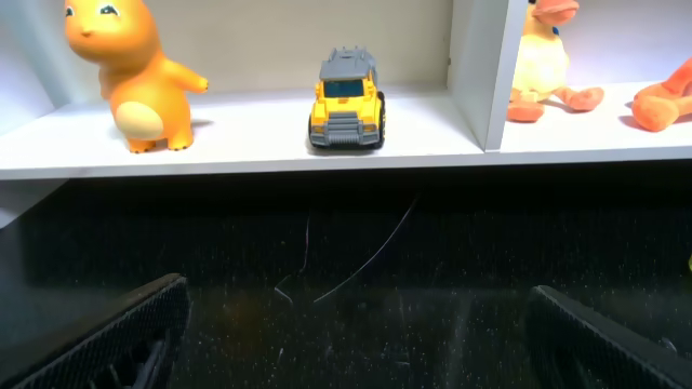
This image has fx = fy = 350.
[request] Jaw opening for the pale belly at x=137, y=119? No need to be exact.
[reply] Somewhere near 4 cm.
